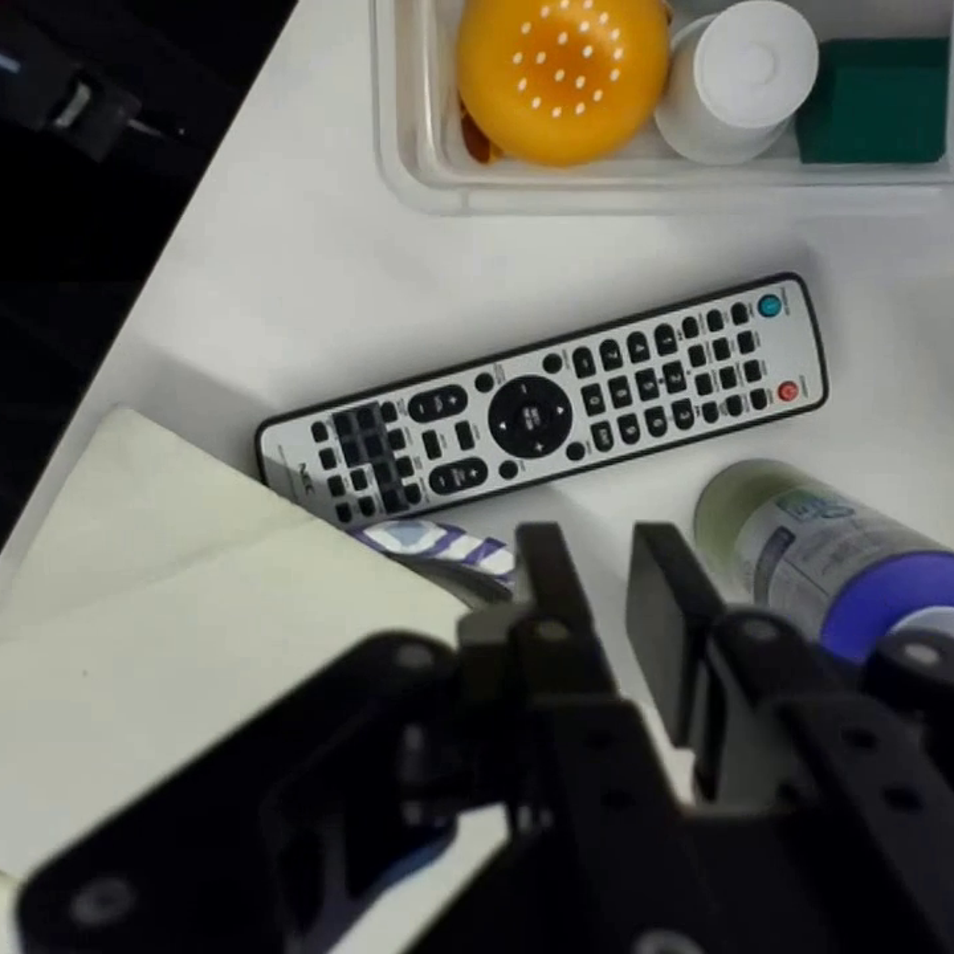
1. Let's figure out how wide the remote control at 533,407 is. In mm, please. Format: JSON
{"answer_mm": 50}
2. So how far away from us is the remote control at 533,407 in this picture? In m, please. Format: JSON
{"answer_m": 0.362}
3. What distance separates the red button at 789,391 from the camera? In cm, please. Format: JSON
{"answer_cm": 36.0}
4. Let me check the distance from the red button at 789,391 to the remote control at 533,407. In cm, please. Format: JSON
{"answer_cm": 9.5}
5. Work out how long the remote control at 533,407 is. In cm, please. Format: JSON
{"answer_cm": 20.9}
